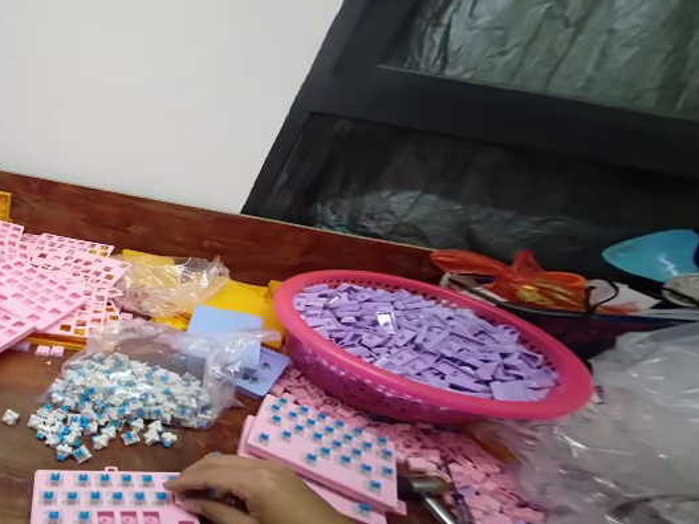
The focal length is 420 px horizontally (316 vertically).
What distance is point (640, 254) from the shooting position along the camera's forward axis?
1031 millimetres

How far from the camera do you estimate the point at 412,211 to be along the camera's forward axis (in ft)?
3.34

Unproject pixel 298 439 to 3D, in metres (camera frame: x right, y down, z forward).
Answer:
(-0.037, 0.236, 0.443)

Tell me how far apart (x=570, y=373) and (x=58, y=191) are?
77.5cm

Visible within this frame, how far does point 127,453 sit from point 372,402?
11.85 inches

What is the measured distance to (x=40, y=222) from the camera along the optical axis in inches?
25.71

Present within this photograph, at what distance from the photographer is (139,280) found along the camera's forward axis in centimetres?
60.0

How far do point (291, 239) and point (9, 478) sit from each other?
0.66m

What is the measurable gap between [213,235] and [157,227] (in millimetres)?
102

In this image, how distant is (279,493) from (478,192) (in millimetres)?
870

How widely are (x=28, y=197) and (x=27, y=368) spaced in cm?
44.5

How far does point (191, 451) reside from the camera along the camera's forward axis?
0.40 metres

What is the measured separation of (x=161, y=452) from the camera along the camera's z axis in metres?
0.37

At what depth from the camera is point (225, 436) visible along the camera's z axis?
0.44m

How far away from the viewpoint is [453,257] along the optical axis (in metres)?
0.83

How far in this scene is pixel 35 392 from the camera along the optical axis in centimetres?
36.0

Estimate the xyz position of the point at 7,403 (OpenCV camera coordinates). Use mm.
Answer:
(-316, 191, 324)

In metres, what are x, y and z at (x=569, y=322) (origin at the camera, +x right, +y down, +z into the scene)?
(0.273, 0.120, 0.820)
